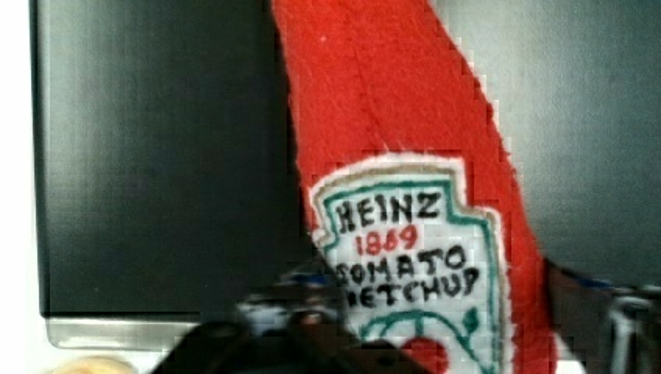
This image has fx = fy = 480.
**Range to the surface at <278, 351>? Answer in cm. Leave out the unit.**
10.4

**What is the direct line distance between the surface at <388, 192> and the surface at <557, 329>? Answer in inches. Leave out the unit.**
2.7

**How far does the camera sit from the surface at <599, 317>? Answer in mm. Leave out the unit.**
126

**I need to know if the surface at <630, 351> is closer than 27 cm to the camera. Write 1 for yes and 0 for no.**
1

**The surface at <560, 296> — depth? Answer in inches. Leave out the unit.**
5.8

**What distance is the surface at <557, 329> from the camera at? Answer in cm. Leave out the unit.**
15.1

